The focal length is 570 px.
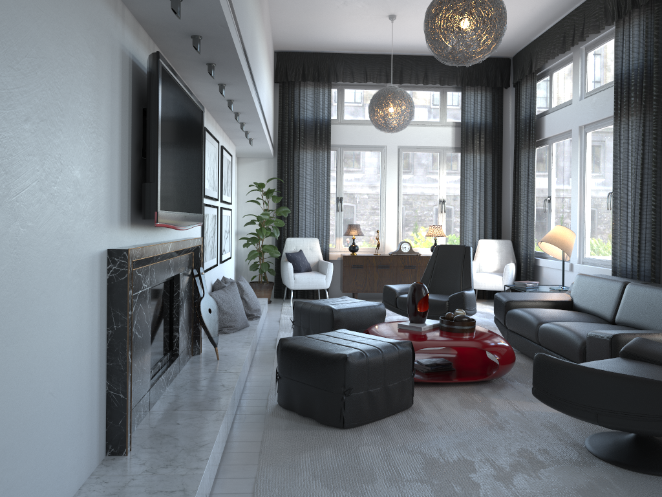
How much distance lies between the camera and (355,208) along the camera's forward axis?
25.7 ft

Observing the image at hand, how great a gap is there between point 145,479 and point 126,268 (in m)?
0.73

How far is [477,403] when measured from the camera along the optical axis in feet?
10.6

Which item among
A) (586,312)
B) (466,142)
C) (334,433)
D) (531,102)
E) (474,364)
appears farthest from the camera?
(466,142)

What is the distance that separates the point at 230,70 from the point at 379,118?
3.10 meters

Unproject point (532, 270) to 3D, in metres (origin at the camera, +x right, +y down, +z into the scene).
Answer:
(2.49, 0.56, 7.08)

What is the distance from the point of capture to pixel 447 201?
7.92 metres

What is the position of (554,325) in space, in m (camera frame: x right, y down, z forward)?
(1.50, 0.67, 3.84)

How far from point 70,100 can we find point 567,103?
5948 millimetres

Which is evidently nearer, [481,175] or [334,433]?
[334,433]

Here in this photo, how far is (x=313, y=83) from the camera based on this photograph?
762 cm

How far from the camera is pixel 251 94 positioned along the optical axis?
3879mm

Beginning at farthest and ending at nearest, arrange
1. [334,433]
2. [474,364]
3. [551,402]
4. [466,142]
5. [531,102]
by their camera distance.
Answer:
[466,142] > [531,102] > [474,364] > [334,433] > [551,402]

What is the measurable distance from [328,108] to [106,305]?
5907mm

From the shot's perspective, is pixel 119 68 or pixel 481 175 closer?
pixel 119 68

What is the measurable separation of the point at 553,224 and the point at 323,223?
2878 mm

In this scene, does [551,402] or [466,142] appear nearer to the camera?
[551,402]

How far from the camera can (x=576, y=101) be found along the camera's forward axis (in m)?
6.21

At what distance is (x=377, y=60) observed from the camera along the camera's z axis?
7661 mm

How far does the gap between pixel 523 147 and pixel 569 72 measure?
1.10 m

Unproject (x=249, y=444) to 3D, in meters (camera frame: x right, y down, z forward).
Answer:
(-0.38, 1.01, 2.64)

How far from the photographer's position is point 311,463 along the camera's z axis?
7.97 ft

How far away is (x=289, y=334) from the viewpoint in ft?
17.0
